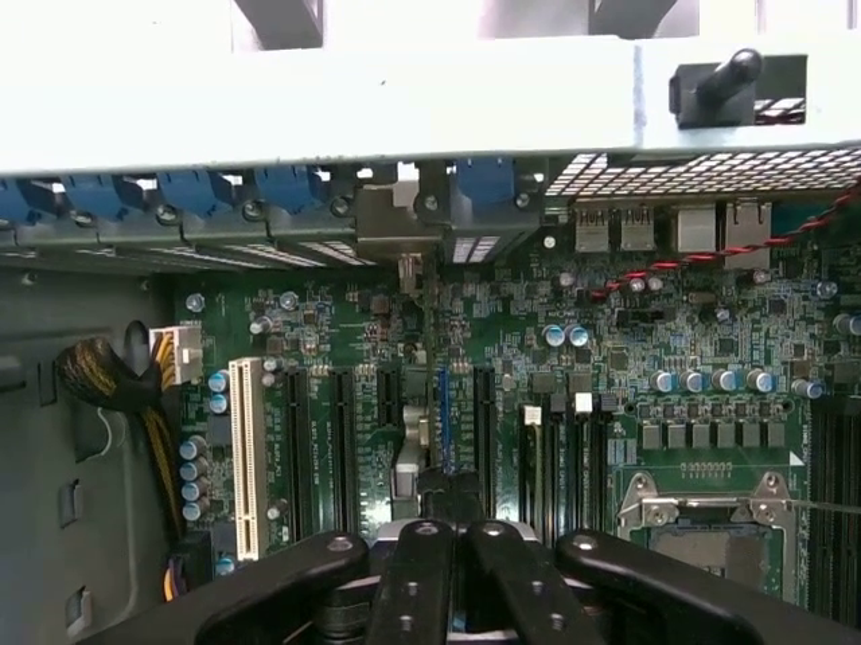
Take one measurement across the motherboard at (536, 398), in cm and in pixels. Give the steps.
Physical span: about 26.2 cm
Edge pixels: (204, 380), (812, 413)
Span in pixels = sqrt((812 - 204)^2 + (413 - 380)^2) = 609 px
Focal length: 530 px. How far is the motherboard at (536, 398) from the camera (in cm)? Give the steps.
Depth = focal length * physical span / span in pixels = 530 * 26.2 / 609 = 22.8 cm
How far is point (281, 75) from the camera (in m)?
0.078
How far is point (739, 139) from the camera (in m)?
0.078
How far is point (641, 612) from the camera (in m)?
0.090
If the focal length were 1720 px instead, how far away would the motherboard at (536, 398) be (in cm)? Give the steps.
Depth = focal length * physical span / span in pixels = 1720 * 26.2 / 609 = 74.0 cm
